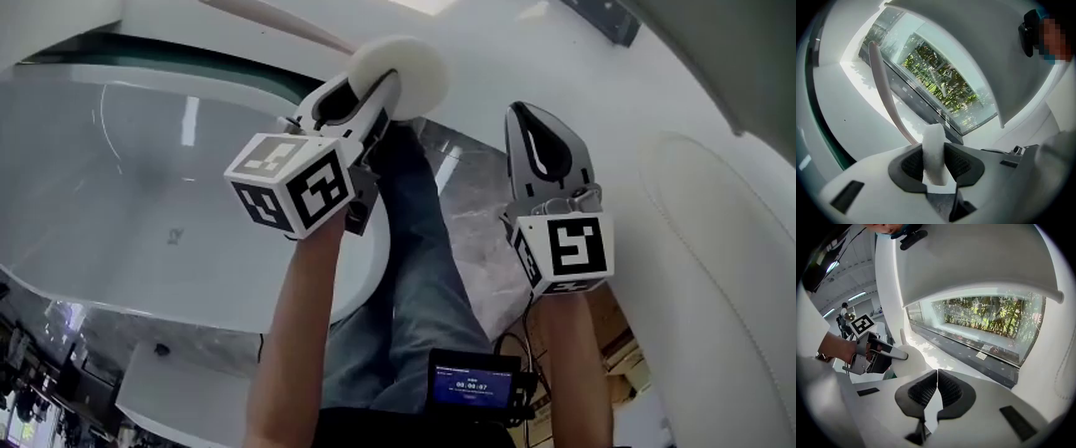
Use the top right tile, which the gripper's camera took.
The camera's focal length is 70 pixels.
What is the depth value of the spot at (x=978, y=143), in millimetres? I'd estimate 348 mm.
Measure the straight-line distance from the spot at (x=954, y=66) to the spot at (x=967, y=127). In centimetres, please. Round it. Looks like 45 cm.
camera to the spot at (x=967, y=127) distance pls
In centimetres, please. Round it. Depth: 49 cm.
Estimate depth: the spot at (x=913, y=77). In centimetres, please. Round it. 41 cm, roughly.
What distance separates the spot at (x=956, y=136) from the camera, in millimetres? 396 mm, roughly.
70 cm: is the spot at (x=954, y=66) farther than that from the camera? No
